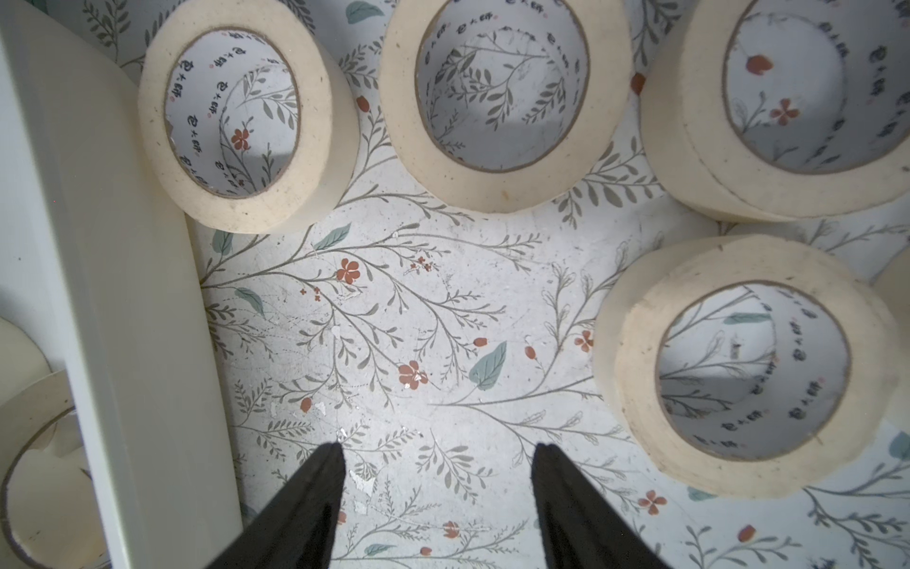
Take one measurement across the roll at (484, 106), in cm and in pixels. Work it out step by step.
Actual size ≈ 11.3 cm
Endpoints: (382, 106), (623, 106)
Size in pixels = 623 - 382 = 241 px
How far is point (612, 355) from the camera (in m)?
0.162
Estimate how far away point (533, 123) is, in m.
0.184
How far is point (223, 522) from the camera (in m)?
0.207
